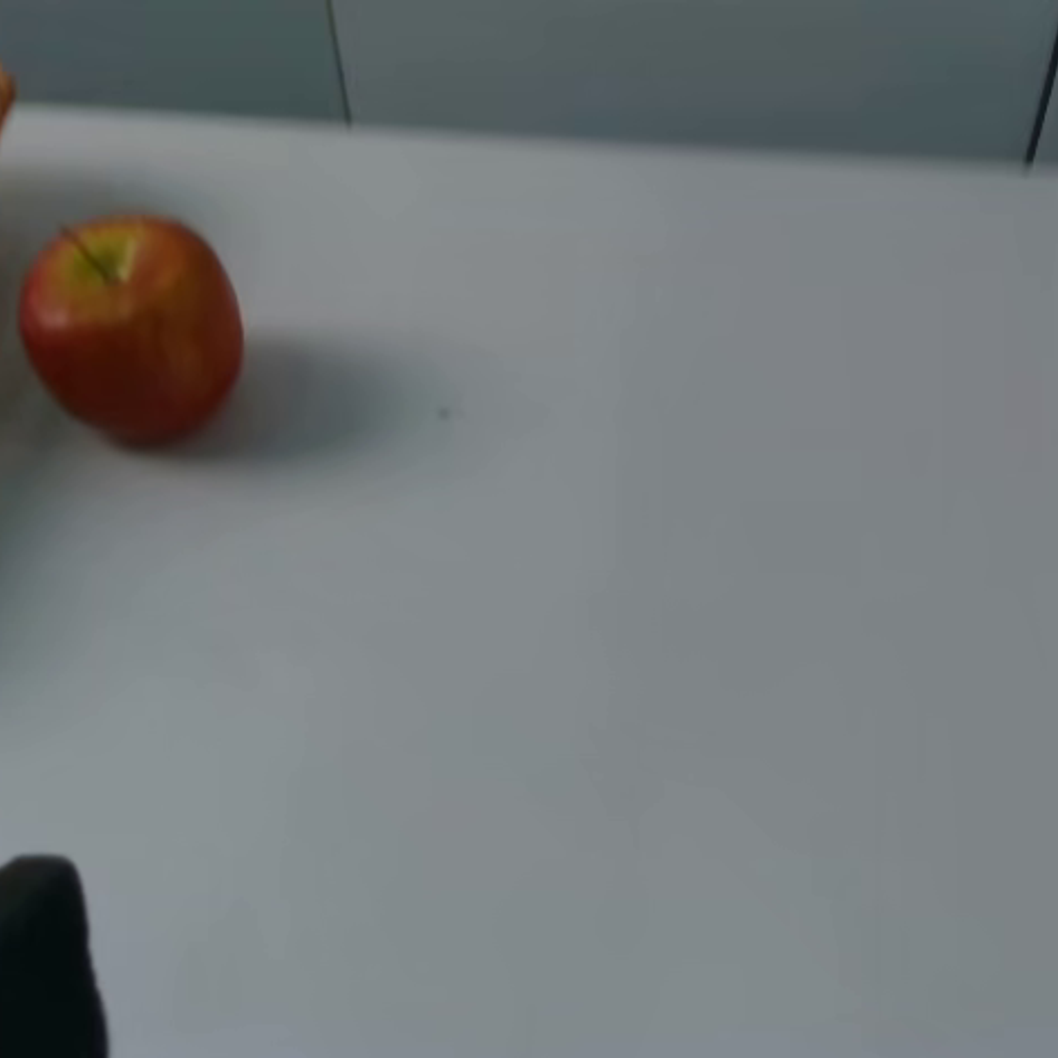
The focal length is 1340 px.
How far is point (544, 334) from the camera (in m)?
0.577
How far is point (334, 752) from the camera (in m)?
0.442
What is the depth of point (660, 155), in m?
0.663
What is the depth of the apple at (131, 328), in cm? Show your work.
True span ≈ 8.5 cm
Edge pixels: (104, 219), (160, 443)
Apparent span = √((160 - 104)² + (443 - 219)²) = 231 px
Distance = focal length × true span / apparent span = 1340 × 8.5 / 231 = 49.3 cm
